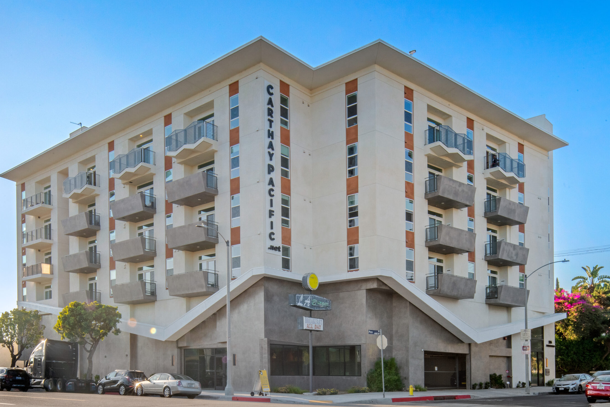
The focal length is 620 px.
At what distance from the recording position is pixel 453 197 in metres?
42.0

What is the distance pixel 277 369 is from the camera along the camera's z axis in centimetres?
3757

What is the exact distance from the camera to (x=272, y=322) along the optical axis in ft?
124

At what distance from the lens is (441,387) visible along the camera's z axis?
41.8 meters

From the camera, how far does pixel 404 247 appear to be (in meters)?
39.8

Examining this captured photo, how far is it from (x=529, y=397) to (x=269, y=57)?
83.5ft

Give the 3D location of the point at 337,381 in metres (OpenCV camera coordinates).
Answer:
(2.05, 11.24, 38.99)

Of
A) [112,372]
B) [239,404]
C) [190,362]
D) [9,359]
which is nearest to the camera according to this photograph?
[239,404]

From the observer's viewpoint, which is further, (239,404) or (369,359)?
(369,359)

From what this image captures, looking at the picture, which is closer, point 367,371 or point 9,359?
point 367,371

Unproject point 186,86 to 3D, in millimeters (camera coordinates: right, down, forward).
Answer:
(-8138, -8071, 42599)

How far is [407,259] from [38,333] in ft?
105

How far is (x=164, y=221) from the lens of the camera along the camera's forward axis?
145ft

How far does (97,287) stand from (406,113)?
2800 cm

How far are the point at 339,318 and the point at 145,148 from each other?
19.3 m

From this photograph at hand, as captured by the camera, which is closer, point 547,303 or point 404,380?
point 404,380

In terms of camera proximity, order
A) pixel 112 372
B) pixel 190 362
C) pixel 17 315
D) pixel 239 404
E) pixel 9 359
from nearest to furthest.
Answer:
pixel 239 404 < pixel 112 372 < pixel 190 362 < pixel 17 315 < pixel 9 359

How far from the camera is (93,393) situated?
3757 cm

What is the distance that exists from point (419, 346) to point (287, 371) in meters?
8.64

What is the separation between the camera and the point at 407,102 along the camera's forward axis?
138ft

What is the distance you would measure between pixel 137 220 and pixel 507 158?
1142 inches

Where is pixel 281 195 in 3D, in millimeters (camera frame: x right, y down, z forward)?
(-1483, -486, 39271)

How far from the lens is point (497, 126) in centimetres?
4949
